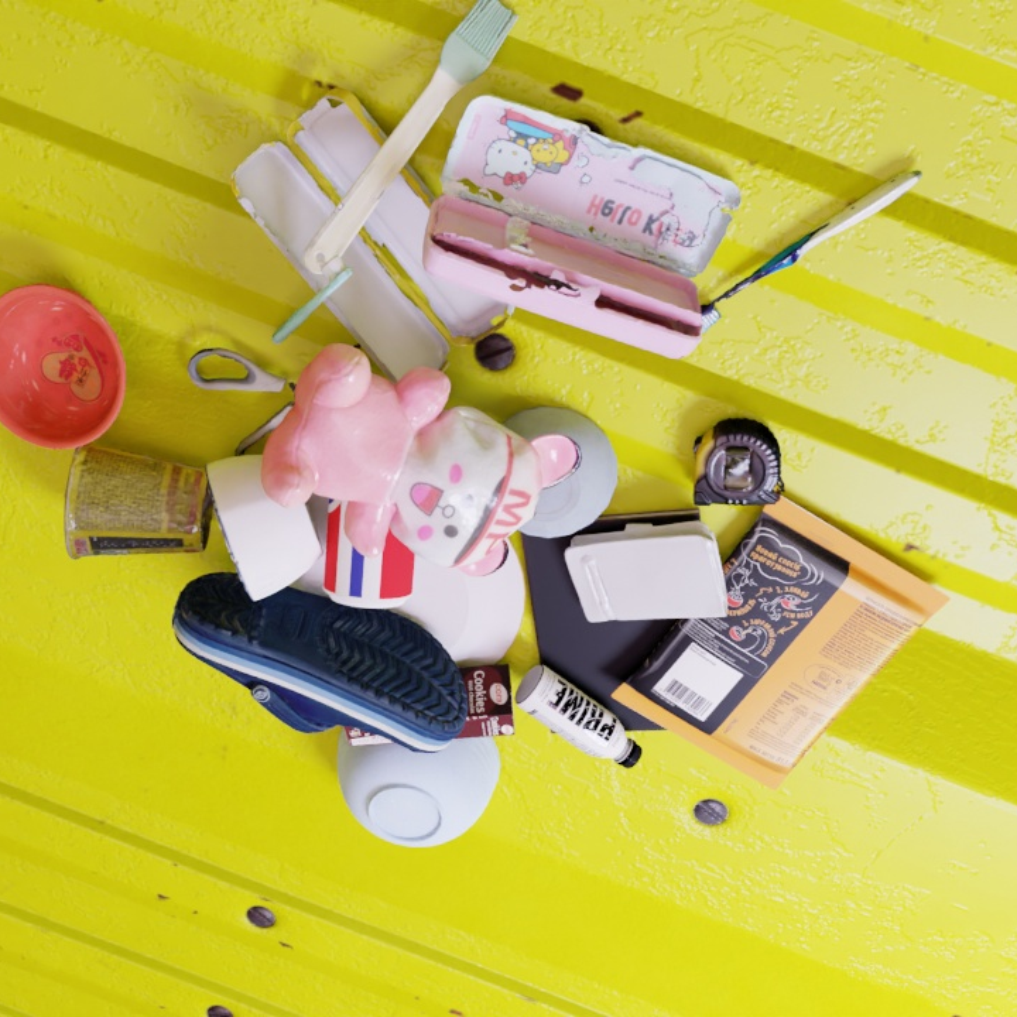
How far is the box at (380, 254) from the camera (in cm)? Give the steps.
Edges: (265, 143), (446, 365)
Actual size ≈ 20.2 cm
Apparent size = √((446 − 265)² + (365 − 143)²) = 286 px
Focal length ≈ 1300 px
Distance from the camera = focal length × actual size / apparent size = 1300 × 20.2 / 286 = 91.8 cm
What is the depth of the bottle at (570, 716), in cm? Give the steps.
Edges: (522, 678), (638, 761)
Actual size ≈ 12.0 cm
Apparent size = √((638 − 522)² + (761 − 678)²) = 143 px
Distance from the camera = focal length × actual size / apparent size = 1300 × 12.0 / 143 = 109.1 cm
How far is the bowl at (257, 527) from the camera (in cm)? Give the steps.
Edges: (236, 455), (286, 588)
Actual size ≈ 11.1 cm
Apparent size = √((286 − 236)² + (588 − 455)²) = 142 px
Distance from the camera = focal length × actual size / apparent size = 1300 × 11.1 / 142 = 101.6 cm
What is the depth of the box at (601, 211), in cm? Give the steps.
Edges: (442, 173), (709, 261)
Actual size ≈ 18.9 cm
Apparent size = √((709 − 442)² + (261 − 173)²) = 281 px
Distance from the camera = focal length × actual size / apparent size = 1300 × 18.9 / 281 = 87.4 cm
